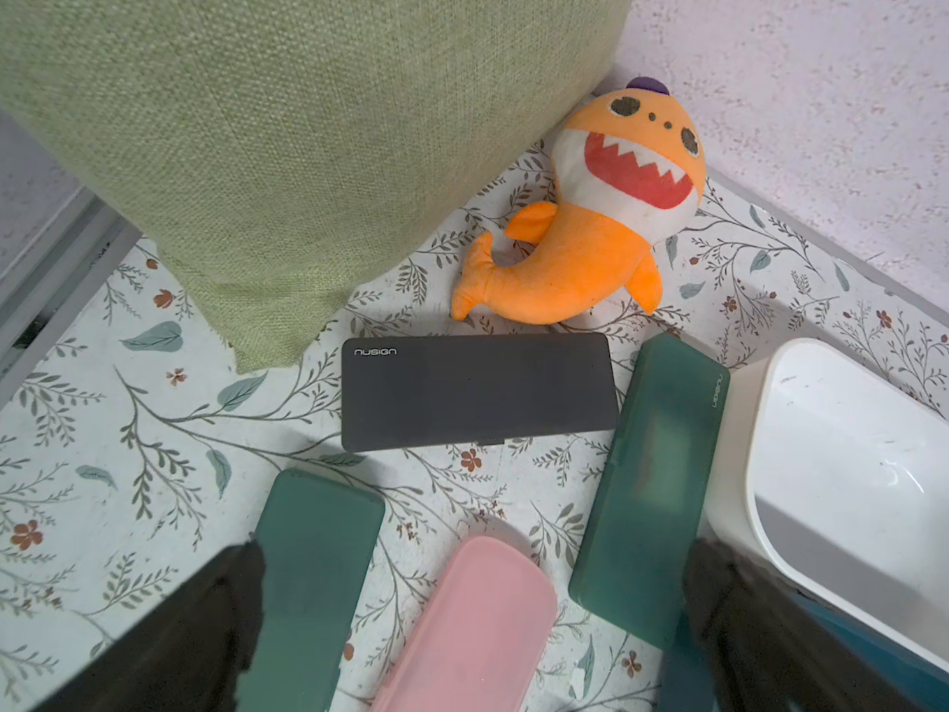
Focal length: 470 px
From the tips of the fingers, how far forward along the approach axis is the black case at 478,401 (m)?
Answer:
0.191 meters
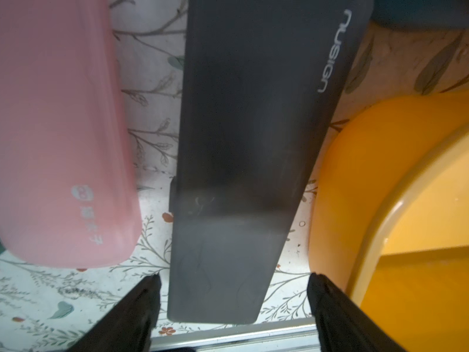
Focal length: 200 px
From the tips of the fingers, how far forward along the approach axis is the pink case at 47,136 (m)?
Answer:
0.026 meters
